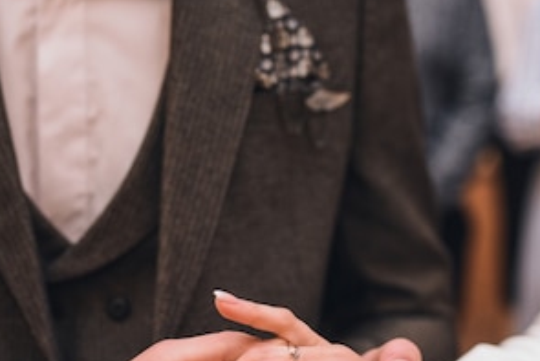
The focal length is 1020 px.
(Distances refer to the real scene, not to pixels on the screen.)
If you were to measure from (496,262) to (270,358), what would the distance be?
4.31 meters

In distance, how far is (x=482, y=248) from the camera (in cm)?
546

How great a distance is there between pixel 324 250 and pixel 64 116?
32cm

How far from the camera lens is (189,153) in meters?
1.03

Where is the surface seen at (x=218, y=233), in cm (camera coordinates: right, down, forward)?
(-5, 6, 106)

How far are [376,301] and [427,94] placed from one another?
1605 millimetres

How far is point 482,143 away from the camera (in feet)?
9.30

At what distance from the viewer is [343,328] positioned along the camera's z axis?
1230 millimetres

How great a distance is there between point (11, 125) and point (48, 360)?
0.24 meters

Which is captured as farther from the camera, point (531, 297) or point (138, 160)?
point (531, 297)

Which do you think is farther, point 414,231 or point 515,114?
point 515,114

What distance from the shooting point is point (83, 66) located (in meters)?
1.07

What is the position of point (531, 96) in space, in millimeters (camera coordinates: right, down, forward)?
(643, -205, 2551)

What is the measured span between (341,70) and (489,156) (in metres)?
4.48

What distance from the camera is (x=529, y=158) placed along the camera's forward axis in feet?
9.98

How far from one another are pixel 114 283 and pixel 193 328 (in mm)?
95

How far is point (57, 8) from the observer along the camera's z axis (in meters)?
1.07

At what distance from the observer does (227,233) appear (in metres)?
1.06

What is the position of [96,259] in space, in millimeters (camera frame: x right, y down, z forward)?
(-175, 79, 1022)

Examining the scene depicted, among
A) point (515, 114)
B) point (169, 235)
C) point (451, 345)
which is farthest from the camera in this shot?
point (515, 114)

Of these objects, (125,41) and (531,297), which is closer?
(125,41)

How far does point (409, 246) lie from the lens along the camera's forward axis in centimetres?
118

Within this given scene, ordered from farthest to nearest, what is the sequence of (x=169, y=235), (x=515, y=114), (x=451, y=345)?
(x=515, y=114)
(x=451, y=345)
(x=169, y=235)
